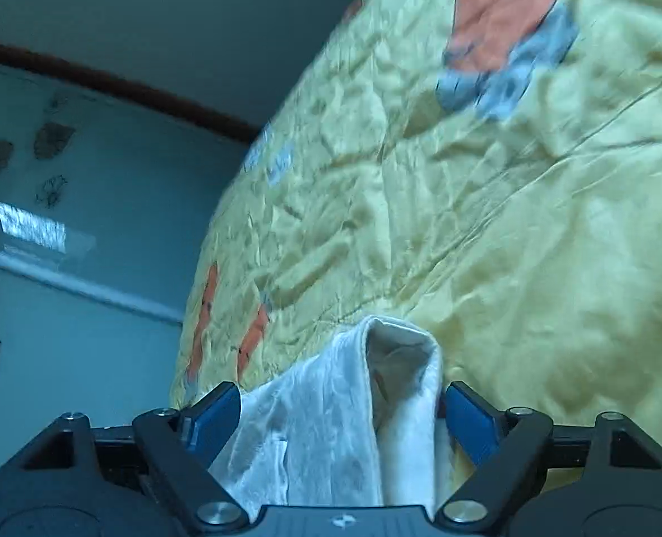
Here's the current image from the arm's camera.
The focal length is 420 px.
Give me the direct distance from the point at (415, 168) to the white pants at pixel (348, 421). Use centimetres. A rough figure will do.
Around 16 cm, point to point.

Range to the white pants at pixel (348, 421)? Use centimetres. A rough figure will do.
14 cm from the camera.

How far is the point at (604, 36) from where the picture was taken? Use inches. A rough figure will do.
Its depth is about 5 in.

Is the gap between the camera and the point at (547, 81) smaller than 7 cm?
no

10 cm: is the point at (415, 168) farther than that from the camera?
yes

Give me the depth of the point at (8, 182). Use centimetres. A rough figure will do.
The point at (8, 182) sits about 102 cm away.

